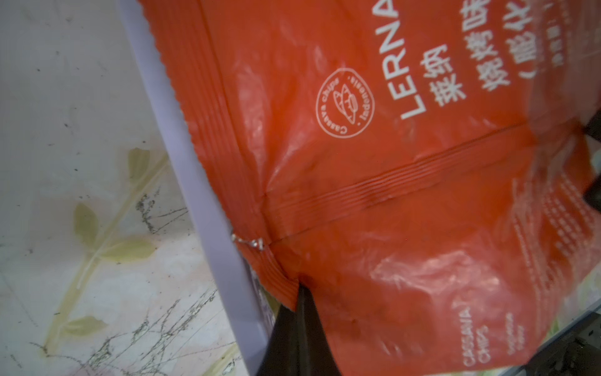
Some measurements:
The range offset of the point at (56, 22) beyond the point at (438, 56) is 3.4 cm.
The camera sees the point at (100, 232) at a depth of 13.0 cm.
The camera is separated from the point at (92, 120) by 12.6 cm.
